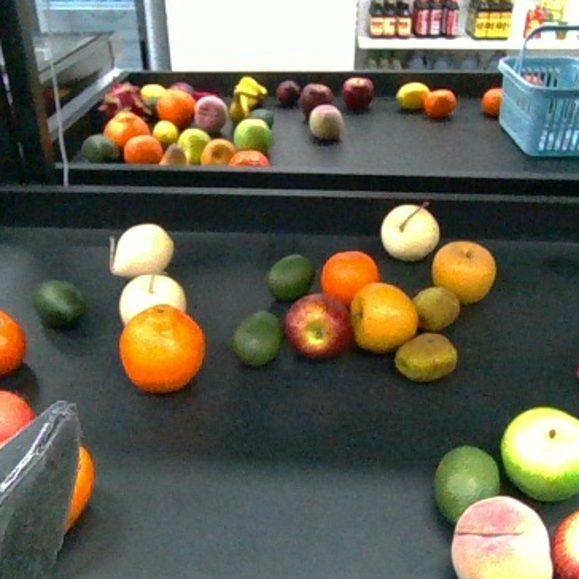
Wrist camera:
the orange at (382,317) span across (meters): 0.079
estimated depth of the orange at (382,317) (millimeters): 756
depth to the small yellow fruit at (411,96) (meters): 1.669
